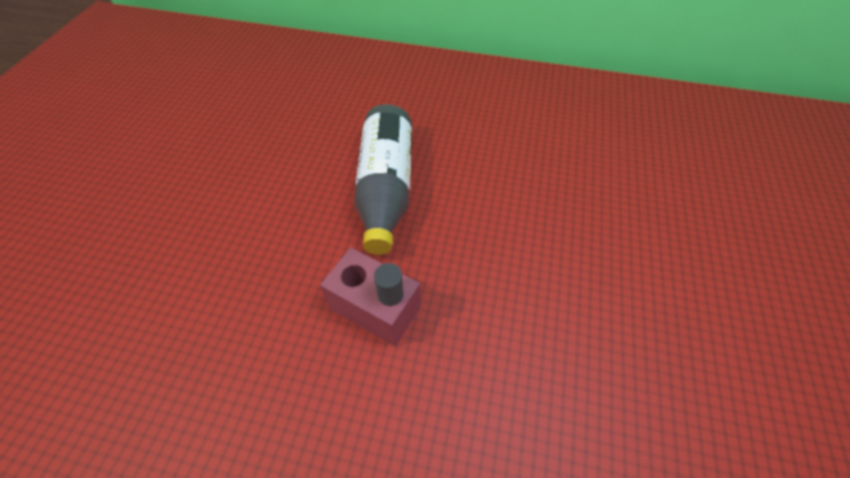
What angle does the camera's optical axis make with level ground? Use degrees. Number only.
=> 55
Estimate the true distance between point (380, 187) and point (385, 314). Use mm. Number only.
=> 142
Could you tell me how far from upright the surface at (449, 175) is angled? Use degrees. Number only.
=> 90
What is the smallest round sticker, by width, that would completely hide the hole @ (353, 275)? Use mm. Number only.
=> 24
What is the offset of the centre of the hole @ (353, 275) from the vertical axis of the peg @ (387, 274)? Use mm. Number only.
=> 41
